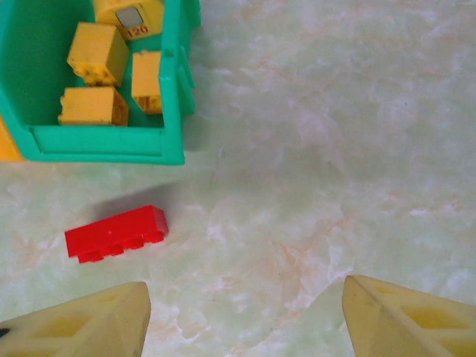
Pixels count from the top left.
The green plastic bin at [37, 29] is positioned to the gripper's left.
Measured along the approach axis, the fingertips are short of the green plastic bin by 16.7 centimetres.
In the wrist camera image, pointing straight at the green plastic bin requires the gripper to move up.
